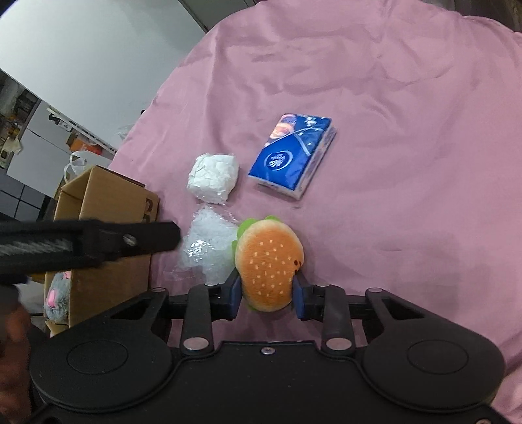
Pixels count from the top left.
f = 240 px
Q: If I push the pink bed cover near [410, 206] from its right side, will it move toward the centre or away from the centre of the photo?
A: Toward the centre.
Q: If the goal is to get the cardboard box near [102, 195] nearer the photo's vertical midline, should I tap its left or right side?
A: Left.
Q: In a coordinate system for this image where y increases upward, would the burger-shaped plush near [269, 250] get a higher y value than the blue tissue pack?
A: No.
